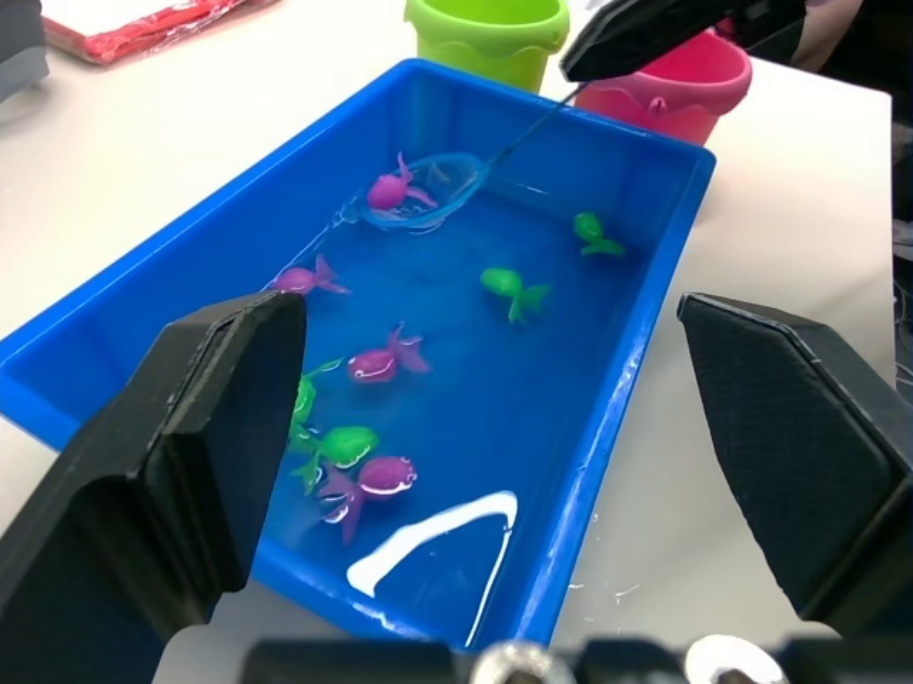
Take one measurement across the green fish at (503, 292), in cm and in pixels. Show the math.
Physical size ~ 3.4 cm
Opposite edges: (482, 283), (540, 308)
Size in pixels = sqrt((540 - 482)**2 + (308 - 283)**2) = 63 px
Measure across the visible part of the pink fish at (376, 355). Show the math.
Physical size ~ 3.5 cm
Opposite edges: (348, 362), (418, 347)
Size in pixels = sqrt((418 - 348)**2 + (362 - 347)**2) = 72 px
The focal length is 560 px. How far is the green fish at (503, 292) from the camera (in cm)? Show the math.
Distance from the camera = focal length * physical size / size in pixels = 560 * 3.4 / 63 = 30.2 cm
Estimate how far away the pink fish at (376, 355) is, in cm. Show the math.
Distance from the camera = focal length * physical size / size in pixels = 560 * 3.5 / 72 = 27.2 cm
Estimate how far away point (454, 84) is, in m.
0.33
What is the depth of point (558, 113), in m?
0.32
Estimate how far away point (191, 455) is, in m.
0.06
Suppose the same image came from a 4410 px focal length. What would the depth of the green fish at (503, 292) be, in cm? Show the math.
Distance from the camera = focal length * physical size / size in pixels = 4410 * 3.4 / 63 = 238.0 cm
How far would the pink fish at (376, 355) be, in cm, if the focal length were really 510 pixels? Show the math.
Distance from the camera = focal length * physical size / size in pixels = 510 * 3.5 / 72 = 24.8 cm
